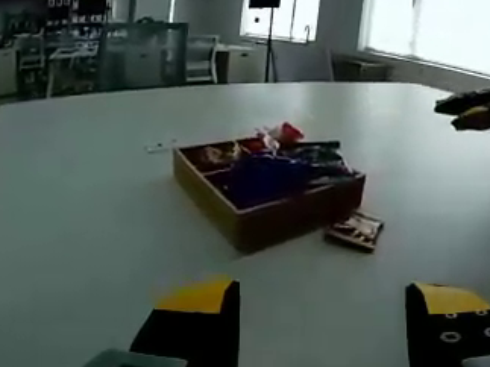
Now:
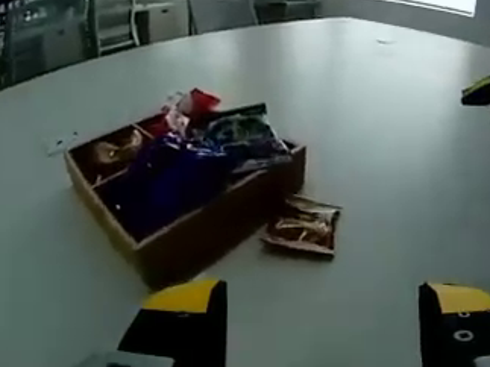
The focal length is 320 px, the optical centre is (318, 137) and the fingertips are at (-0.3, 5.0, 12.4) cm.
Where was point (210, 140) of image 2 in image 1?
[298, 157]
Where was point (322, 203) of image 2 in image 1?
[371, 217]
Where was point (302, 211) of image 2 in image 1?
[356, 219]
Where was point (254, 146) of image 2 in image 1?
[328, 168]
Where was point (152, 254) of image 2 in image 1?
[247, 222]
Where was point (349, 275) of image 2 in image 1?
[384, 271]
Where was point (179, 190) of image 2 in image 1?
[273, 184]
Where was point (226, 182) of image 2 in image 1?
[305, 188]
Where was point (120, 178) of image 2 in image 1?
[225, 172]
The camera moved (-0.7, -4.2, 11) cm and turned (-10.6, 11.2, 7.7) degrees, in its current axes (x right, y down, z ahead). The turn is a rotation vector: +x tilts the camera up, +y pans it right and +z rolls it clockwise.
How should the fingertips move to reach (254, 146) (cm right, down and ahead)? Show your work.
In image 1: (328, 168)
Lens distortion: small
Without the rotation = (328, 168) rotated by (10.6, -11.2, -7.7) degrees = (265, 111)
Shift in y = 111 - 146 = -35 px
Pixels from centre = 111 - 137 = -26 px
Depth = (focal length · move down - pixels from centre · move ahead) / shift = (320 · (-4.2) - (-26) · 11) / (-35) = (-1344 - (-286)) / (-35) = -1058 / (-35) = 30.2 cm
Right of the camera = (x - centre x) · depth / focal length = (254 - 318) · 30.2 / 320 = -6.0 cm
Down from the camera = (y - centre y) · depth / focal length = (146 - 137) · 30.2 / 320 = 0.8 cm
Offset = (right, down, depth) - fingertips = (-6.0, 0.8, 30.2) - (-0.3, 5.0, 12.4) = (-5.7, -4.2, 17.8) cm
Would the fingertips close on that exact spot? no
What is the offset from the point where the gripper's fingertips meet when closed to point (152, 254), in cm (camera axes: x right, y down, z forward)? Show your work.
In image 1: (247, 222)
Lens distortion: too large to triangulate
Estimated depth ≈ 19.5 cm
Right of the camera ≈ -11.8 cm
Down from the camera ≈ 8.3 cm
Offset = (right, down, depth) - fingertips = (-11.8, 8.3, 19.5) - (-0.3, 5.0, 12.4) = (-11.5, 3.3, 7.1) cm
Would the fingertips close on that exact spot? no
